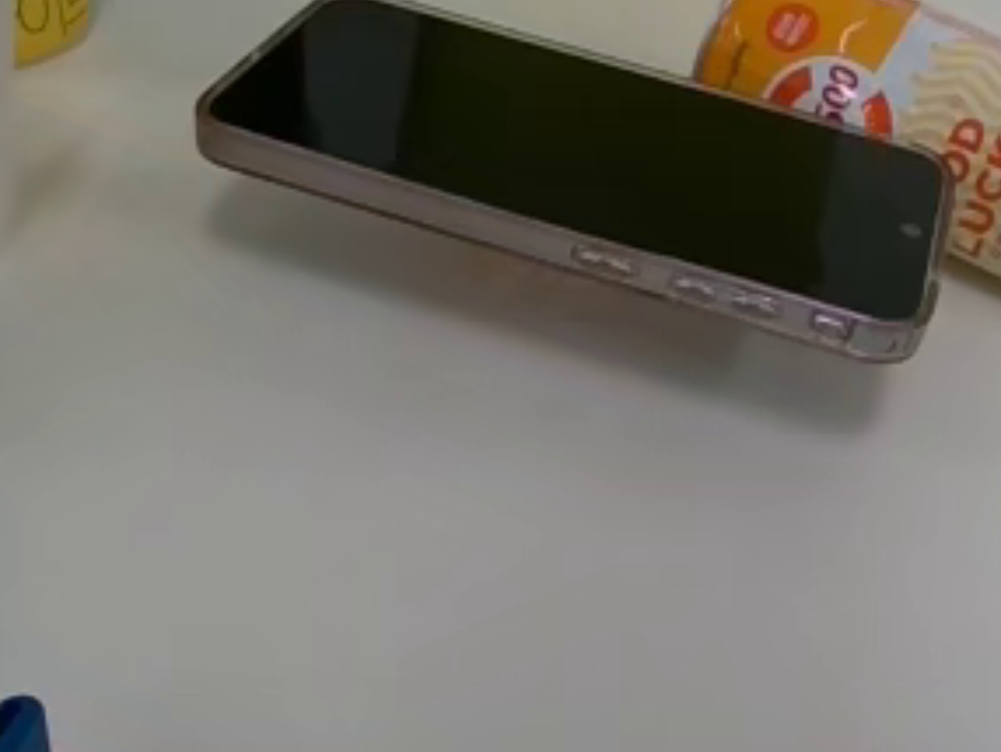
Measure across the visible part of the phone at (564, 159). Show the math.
Actual size ≈ 15.9 cm
Opposite edges: (238, 65), (934, 267)
Size in pixels = √((934 - 238)² + (267 - 65)²) = 725 px
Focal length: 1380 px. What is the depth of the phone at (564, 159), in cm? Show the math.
Distance = focal length × actual size / size in pixels = 1380 × 15.9 / 725 = 30.3 cm
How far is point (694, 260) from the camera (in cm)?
27.8
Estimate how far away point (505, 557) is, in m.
0.261
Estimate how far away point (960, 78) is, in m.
0.336
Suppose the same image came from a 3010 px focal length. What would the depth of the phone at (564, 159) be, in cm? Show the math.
Distance = focal length × actual size / size in pixels = 3010 × 15.9 / 725 = 66.0 cm
